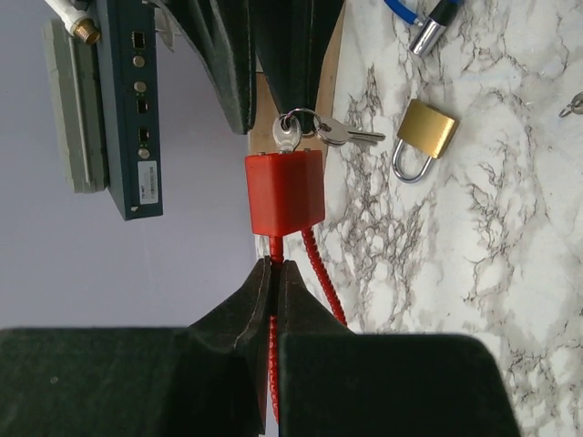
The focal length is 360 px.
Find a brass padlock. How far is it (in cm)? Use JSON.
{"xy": [425, 129], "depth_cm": 43.5}
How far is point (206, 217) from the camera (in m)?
0.758
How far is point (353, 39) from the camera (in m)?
0.516
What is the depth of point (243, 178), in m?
0.798
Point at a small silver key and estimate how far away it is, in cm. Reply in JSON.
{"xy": [286, 138], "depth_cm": 14.1}
